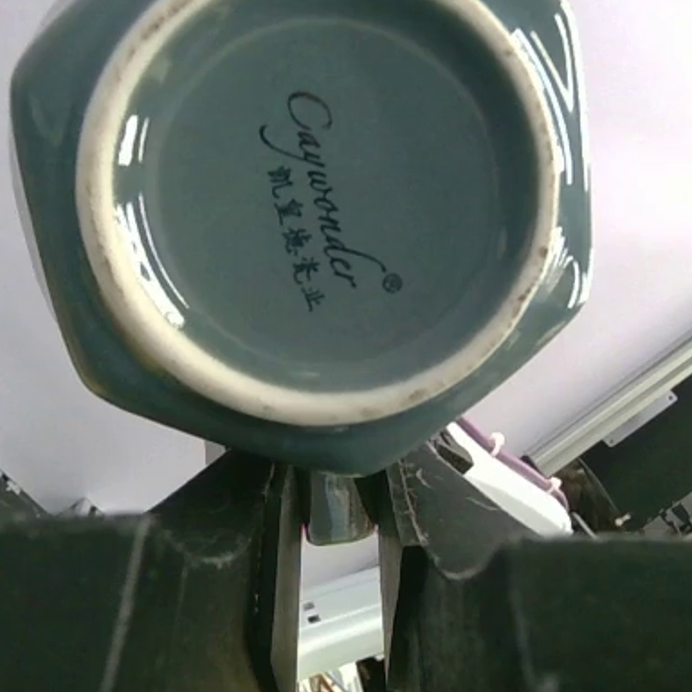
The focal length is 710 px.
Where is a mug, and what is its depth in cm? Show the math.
Pixel: (300, 110)
Edges: (18, 181), (586, 181)
Size in pixels = 586 - 18 = 568 px
Real size ≈ 5.9 cm
Depth = focal length * real size / size in pixels = 710 * 5.9 / 568 = 7.4 cm
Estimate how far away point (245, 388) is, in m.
0.07
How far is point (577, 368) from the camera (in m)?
0.82
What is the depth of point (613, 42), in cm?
69.2
